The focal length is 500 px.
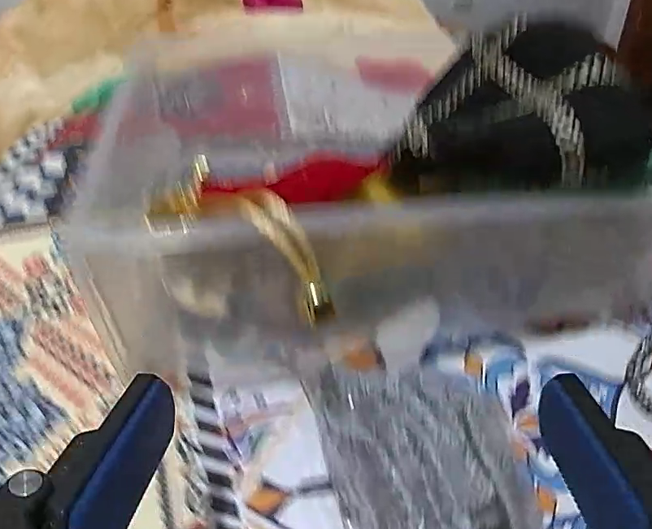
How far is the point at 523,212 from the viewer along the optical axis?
0.484 feet

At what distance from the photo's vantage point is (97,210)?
0.452ft

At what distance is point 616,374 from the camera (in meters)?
0.19

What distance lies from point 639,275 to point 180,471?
0.21m

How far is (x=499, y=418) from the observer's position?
0.497 ft

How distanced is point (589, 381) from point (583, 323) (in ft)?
0.11

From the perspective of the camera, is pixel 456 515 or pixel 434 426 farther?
pixel 434 426

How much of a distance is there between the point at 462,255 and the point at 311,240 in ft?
0.17

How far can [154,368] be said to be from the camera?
0.17m

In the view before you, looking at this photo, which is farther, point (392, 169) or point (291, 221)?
point (392, 169)

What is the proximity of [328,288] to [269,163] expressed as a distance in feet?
0.47

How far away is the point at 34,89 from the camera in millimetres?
500

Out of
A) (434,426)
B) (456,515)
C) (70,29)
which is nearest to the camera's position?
(456,515)

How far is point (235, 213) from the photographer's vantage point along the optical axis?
143mm

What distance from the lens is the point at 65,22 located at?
0.54 metres

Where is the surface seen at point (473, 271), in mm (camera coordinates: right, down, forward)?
(51, 3, 167)

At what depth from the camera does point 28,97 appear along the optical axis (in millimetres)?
489

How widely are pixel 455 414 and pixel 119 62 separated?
0.56 m

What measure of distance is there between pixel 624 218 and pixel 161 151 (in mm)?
224

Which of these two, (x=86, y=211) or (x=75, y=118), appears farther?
(x=75, y=118)

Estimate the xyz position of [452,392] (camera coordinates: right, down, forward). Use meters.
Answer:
(0.041, 0.043, 0.158)

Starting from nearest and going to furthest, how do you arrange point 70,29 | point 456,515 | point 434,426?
point 456,515
point 434,426
point 70,29

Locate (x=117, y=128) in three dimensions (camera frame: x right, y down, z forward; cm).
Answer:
(-7.6, -4.8, 16.5)
